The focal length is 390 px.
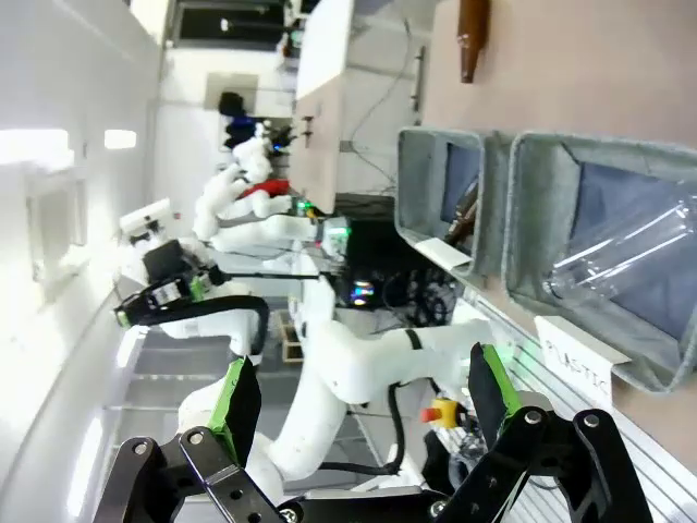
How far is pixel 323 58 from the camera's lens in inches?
74.36

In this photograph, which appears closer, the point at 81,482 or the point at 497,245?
the point at 497,245

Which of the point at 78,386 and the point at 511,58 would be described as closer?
the point at 511,58

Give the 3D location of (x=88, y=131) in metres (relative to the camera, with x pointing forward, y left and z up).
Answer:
(2.713, 2.200, 1.164)

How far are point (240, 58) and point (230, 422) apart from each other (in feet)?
17.712

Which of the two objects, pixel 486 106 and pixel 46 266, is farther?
pixel 46 266

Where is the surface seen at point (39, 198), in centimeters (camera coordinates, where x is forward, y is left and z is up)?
(206.3, 207.6, 47.0)

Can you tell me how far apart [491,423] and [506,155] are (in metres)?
0.491

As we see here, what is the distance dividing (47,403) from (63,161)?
1754 millimetres

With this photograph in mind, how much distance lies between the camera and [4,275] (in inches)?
66.45

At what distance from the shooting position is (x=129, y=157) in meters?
3.699

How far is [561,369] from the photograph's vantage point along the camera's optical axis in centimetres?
43.6

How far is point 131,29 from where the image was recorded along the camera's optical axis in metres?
3.218

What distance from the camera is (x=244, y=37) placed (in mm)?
4435

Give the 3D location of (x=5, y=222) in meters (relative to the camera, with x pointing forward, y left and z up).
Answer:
(1.693, 2.018, 0.271)

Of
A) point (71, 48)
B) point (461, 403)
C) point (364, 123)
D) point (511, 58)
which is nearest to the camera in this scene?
point (511, 58)

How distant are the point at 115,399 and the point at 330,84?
329.0 centimetres

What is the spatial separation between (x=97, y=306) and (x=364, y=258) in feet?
8.427

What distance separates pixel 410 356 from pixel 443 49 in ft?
2.219

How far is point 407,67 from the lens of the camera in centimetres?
177.4

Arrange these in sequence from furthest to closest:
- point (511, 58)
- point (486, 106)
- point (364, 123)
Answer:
point (364, 123)
point (486, 106)
point (511, 58)

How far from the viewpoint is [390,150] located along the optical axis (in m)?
1.923

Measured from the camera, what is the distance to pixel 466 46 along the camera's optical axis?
2.075 feet
